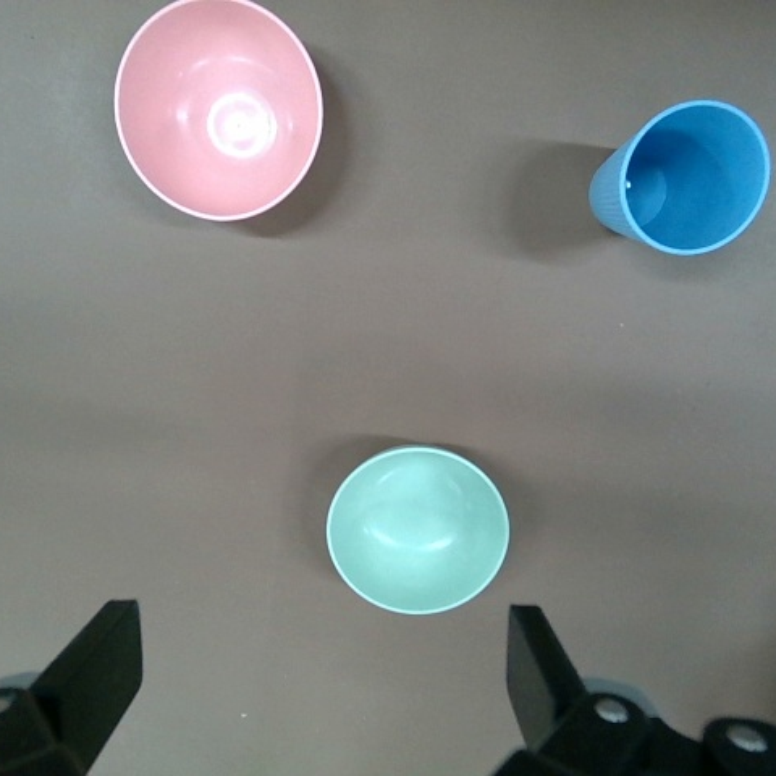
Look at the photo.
Looking at this photo, which direction (right or left) should the gripper shift to line up with the green bowl @ (x=417, y=531)? -> right
Would a person carrying the blue cup over to the green bowl @ (x=417, y=531) have to move it toward the right or the left side of the photo? -> left
Given that the green bowl @ (x=417, y=531) won't move, must the pink bowl @ (x=219, y=107) go left or right to reach it? -> right
Which direction in the image, down or up, should the green bowl @ (x=417, y=531) be moved toward the blue cup? -> up
From the green bowl @ (x=417, y=531), which vertical direction in the image leads to the pink bowl @ (x=219, y=107)? Say up or down. -> up
